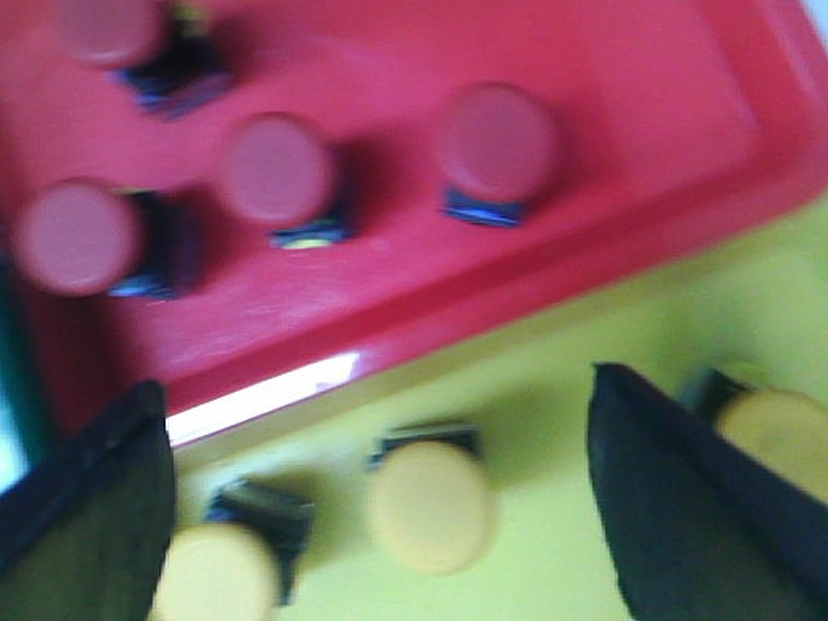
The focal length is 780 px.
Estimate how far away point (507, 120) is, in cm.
24.0
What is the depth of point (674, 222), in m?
0.28
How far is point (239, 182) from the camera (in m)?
0.25
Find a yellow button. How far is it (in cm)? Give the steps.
Location: (429, 497)
Endpoints: (431, 441), (431, 574)
Size in pixels = 574 - 441 = 133 px
Real size ~ 3.8 cm
Distance = focal length * real size / size in pixels = 780 * 3.8 / 133 = 22.3 cm
